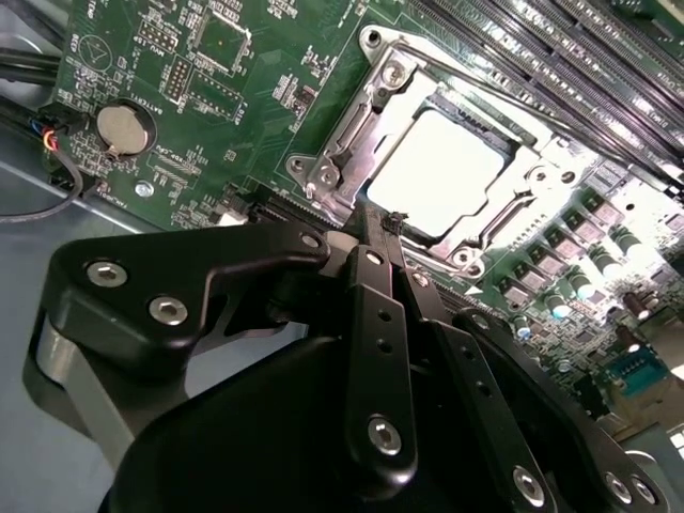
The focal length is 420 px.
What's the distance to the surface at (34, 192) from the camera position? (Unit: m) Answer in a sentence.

The surface at (34, 192) is at a depth of 0.176 m.

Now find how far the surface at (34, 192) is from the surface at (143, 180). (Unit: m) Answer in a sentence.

Between the surface at (143, 180) and the surface at (34, 192), the distance is 0.044 m.

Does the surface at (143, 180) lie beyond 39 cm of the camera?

no

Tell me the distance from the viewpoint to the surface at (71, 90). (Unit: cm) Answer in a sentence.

The distance from the camera to the surface at (71, 90) is 16.4 cm.

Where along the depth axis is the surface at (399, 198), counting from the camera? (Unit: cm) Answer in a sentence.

The surface at (399, 198) is at a depth of 17.1 cm.

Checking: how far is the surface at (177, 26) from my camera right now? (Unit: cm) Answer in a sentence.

Along the camera's viewing axis, the surface at (177, 26) is 14.8 cm out.

